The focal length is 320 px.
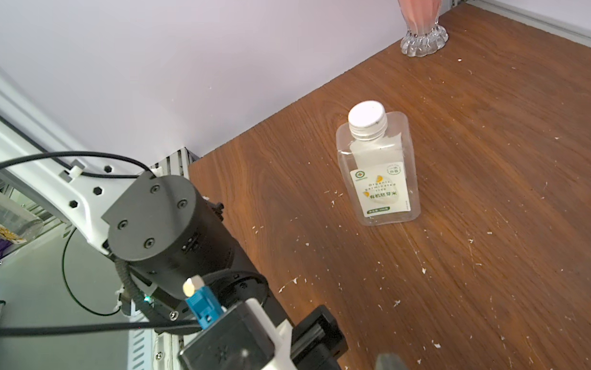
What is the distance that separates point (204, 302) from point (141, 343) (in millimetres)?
382

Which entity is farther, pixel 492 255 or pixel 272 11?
pixel 272 11

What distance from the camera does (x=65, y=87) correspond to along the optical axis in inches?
23.21

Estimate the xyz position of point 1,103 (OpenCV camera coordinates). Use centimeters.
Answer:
(-22.6, -5.8, 25.1)

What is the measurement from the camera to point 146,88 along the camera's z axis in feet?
2.069

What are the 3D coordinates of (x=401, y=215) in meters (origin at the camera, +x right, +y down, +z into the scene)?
(0.137, 0.036, 0.411)

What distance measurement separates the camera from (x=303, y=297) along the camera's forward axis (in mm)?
417

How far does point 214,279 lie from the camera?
0.676 feet

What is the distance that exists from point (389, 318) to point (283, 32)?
0.521 metres

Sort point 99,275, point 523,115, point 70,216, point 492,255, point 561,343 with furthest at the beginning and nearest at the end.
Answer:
point 99,275 > point 523,115 > point 492,255 > point 561,343 > point 70,216

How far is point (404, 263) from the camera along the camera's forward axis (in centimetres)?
39.7

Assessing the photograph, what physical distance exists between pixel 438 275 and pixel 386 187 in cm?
11.3

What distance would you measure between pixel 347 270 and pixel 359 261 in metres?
0.020

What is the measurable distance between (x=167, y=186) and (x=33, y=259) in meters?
0.652

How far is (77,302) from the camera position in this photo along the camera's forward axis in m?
0.550

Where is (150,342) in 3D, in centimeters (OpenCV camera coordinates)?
(-20.3, 20.7, 45.2)

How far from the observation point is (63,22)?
53.4 cm

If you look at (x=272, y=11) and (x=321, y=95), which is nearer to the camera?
(x=272, y=11)

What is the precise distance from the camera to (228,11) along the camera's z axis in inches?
23.34

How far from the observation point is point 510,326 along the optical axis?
319 millimetres

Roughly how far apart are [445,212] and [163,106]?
1.814 feet

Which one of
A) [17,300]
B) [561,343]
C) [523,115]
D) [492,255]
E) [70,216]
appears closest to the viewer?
[70,216]

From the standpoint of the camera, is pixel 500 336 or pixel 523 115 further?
pixel 523 115
